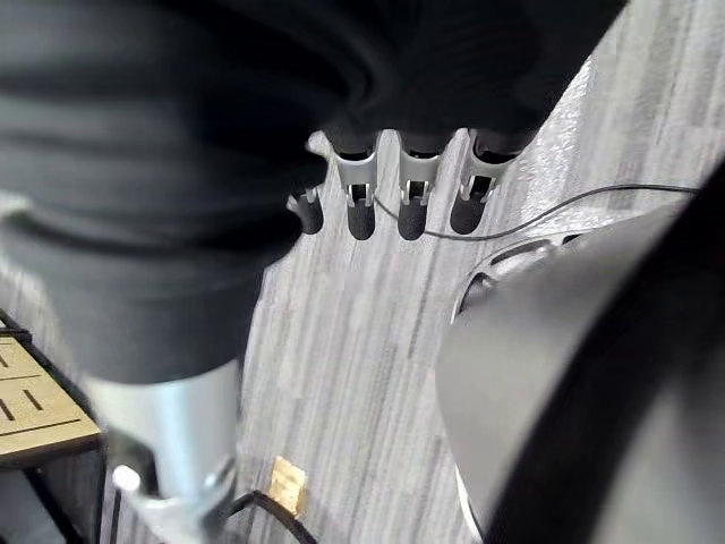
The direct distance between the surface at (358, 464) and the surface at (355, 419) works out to 9.2 cm.
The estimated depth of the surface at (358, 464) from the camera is 73.2 cm.
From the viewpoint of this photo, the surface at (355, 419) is 74.1 cm away.
